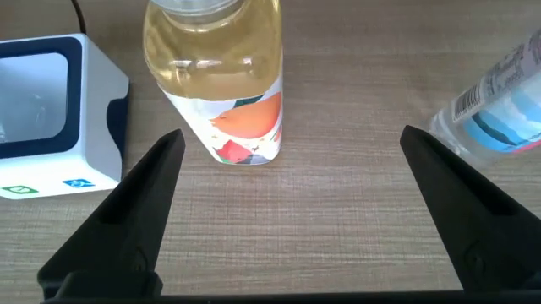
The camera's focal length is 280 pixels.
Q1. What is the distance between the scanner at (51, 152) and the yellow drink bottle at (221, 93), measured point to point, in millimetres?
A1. It comes to 138mm.

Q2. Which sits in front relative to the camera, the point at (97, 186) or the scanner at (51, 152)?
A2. The scanner at (51, 152), I think.

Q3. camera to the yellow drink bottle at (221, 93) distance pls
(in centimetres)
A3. It's roughly 11.2cm from the lens.

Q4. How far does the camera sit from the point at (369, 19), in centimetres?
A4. Looks like 27.7cm.

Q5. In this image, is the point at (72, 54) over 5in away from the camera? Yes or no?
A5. Yes.

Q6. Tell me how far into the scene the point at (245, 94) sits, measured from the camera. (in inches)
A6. Looks like 4.5in.

